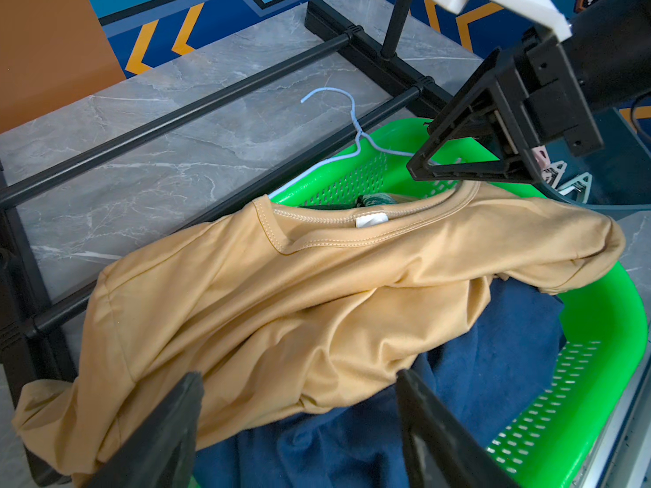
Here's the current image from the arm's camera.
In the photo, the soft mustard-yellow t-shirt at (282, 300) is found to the left of the gripper.
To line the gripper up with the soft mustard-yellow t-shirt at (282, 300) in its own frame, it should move 12 millimetres to the left and 39 millimetres down.
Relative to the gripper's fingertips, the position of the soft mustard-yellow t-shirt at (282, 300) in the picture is higher.
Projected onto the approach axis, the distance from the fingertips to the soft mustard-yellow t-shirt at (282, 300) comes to 83 millimetres.
